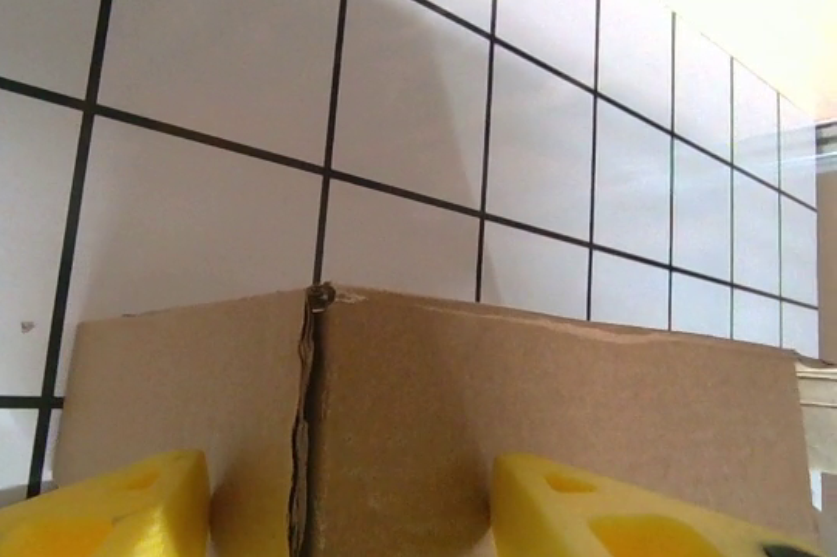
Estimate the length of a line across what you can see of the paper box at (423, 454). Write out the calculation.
Real size ≈ 20.6 cm
Endpoints: (56, 457), (805, 452)
Size in the image = √((805 − 56)² + (457 − 452)²) = 749 px
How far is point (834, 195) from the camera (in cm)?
64.4
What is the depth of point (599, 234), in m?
0.39
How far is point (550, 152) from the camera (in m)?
0.36
